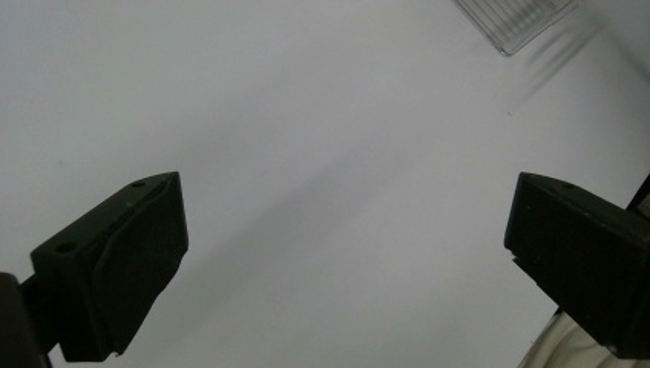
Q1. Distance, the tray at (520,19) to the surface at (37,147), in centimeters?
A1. 37.8

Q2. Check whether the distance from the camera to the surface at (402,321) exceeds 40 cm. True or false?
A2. false

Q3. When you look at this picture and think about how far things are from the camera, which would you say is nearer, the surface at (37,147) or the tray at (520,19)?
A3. surface at (37,147)

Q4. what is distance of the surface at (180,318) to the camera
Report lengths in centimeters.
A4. 17.6

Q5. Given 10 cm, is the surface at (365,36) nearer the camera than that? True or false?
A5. false

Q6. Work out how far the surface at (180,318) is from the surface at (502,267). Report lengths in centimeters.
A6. 20.8

